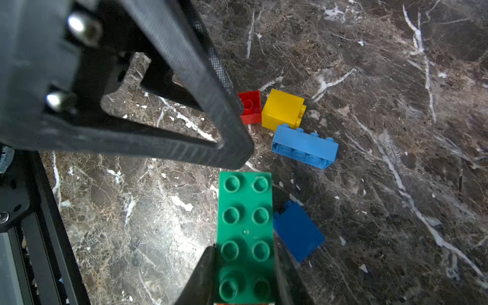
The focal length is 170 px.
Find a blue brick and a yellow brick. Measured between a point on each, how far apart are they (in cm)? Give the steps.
Blue brick: at (302, 146), depth ≈ 17.5 cm
Yellow brick: at (283, 109), depth ≈ 18.8 cm
Difference across the image ≈ 4.2 cm
Depth difference = 18.8 − 17.5 = 1.3 cm
Total distance = √(difference across the image² + depth difference²) = √(4.2² + 1.3²) = 4.4 cm
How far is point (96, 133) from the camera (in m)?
0.056
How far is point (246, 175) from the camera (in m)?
0.098
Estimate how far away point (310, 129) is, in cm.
21.2
